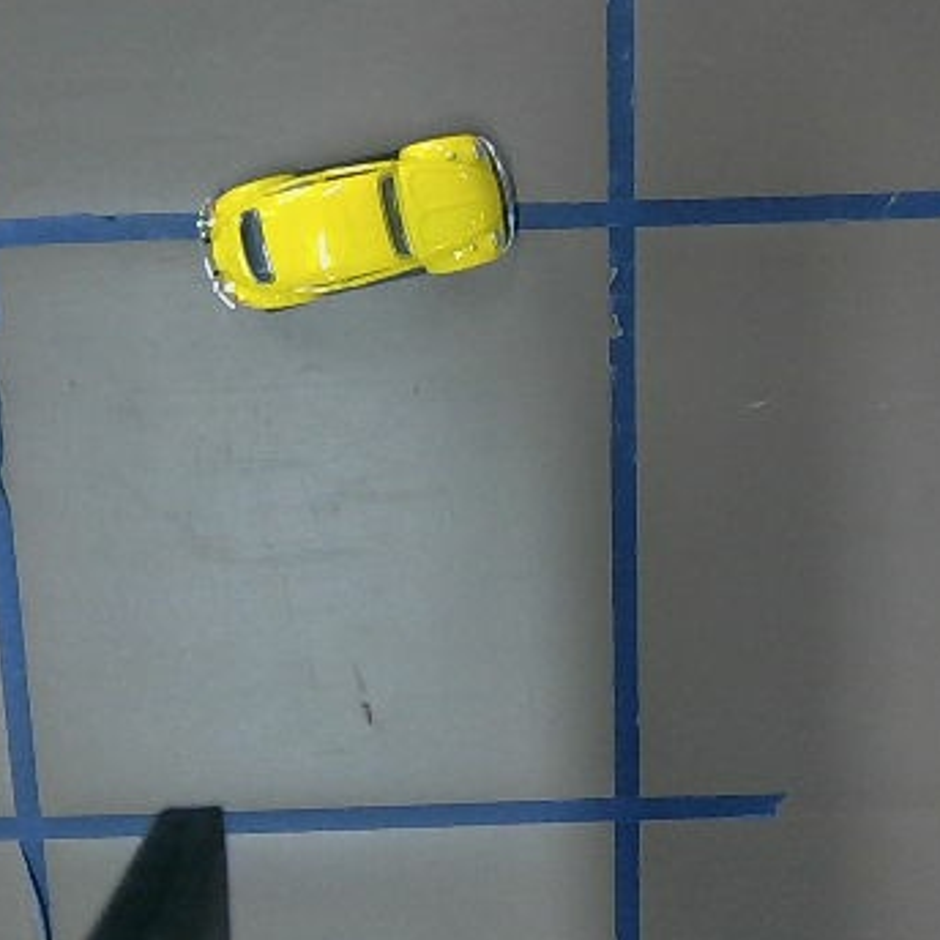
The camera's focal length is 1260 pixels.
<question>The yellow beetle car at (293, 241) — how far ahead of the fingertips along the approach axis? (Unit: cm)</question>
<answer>30.3 cm</answer>
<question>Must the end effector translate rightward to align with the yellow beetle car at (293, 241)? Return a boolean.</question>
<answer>false</answer>
